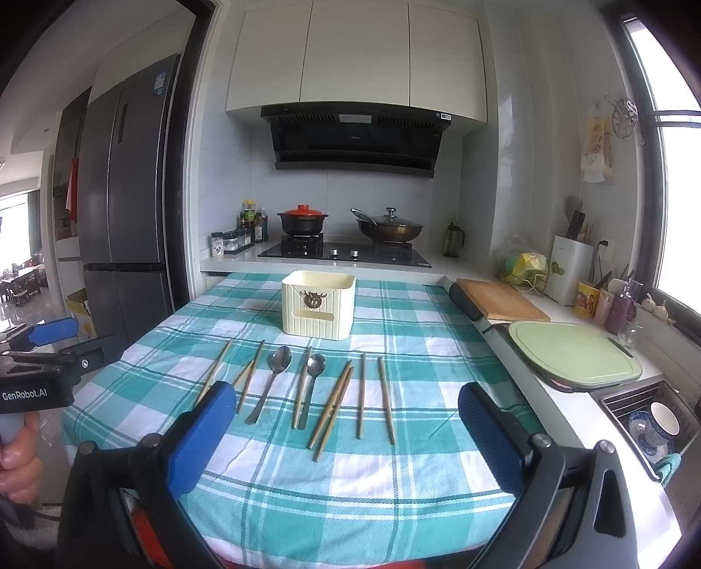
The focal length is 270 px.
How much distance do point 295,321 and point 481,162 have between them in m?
1.156

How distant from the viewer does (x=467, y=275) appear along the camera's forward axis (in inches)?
40.18

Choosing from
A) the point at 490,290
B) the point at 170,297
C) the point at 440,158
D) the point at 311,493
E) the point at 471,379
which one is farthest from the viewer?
the point at 440,158

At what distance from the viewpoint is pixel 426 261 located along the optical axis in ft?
3.926

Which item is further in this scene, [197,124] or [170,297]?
[170,297]

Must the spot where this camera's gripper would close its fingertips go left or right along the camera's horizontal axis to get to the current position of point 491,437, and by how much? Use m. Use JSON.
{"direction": "right", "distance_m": 0.052}

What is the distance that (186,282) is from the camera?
3.333 feet

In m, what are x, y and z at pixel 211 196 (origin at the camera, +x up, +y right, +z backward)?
(0.492, -0.622, -1.068)

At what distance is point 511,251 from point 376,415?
3.010 ft

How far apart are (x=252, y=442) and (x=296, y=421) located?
3.02 inches

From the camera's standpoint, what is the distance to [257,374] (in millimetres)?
478

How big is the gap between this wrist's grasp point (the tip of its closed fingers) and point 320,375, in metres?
0.381

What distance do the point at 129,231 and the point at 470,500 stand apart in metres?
1.519

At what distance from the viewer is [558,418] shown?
29.5 centimetres

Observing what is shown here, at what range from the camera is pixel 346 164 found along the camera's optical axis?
1333mm

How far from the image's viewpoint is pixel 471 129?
109.0cm

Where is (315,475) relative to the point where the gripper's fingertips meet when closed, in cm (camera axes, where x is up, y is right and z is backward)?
(-17.9, -3.9, -15.5)

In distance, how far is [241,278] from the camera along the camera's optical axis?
1005mm

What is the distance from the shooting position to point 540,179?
0.836 m

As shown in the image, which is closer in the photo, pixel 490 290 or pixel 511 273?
pixel 490 290

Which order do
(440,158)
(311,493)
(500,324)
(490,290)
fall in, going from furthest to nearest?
1. (440,158)
2. (490,290)
3. (500,324)
4. (311,493)

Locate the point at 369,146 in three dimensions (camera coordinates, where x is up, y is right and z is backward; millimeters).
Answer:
(810, 124, -1226)

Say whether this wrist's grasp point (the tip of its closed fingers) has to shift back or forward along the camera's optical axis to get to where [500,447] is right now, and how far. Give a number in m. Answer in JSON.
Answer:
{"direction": "back", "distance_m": 0.058}

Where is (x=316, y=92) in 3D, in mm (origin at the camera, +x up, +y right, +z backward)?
(951, -135, -938)

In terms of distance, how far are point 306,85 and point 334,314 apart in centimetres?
108.5

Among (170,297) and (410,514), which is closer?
(410,514)

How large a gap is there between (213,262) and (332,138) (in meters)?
0.856
